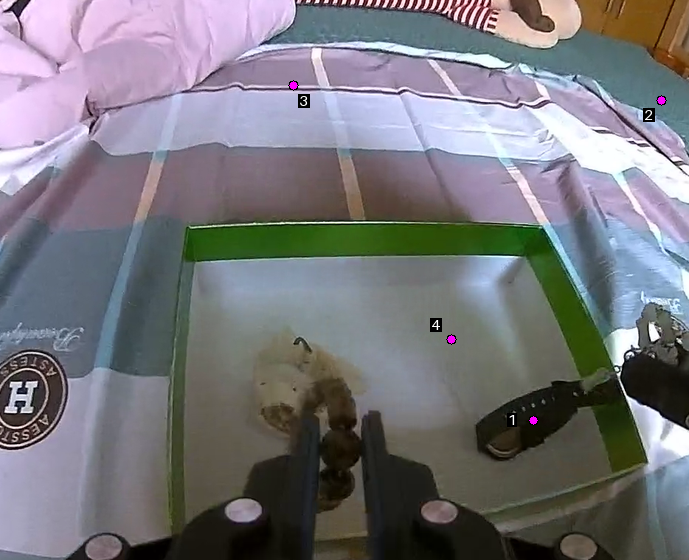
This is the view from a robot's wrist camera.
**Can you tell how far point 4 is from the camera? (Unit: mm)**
344

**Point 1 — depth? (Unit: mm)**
263

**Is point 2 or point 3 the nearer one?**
point 3

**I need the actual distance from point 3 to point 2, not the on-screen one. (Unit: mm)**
926

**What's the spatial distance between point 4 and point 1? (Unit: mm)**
100

